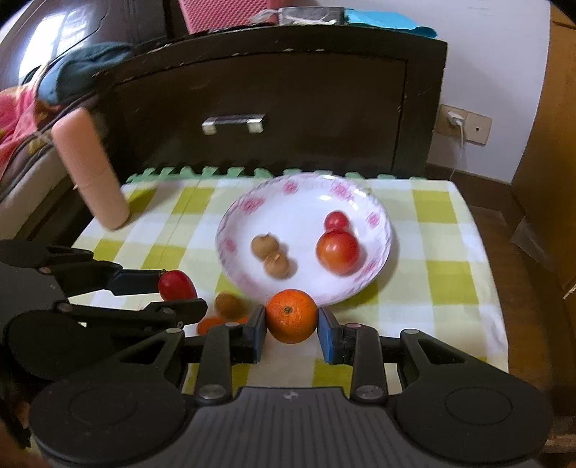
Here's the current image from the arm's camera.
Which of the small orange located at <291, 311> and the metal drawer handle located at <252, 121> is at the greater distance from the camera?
That would be the metal drawer handle.
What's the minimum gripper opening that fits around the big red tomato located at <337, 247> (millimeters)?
My estimate is 42 millimeters.
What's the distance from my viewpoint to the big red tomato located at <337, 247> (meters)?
About 0.245 meters from the camera.
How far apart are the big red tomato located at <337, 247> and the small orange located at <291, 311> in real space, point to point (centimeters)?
Straight line: 12.1 centimeters.
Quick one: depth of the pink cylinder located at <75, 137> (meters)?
That's 0.232 meters.
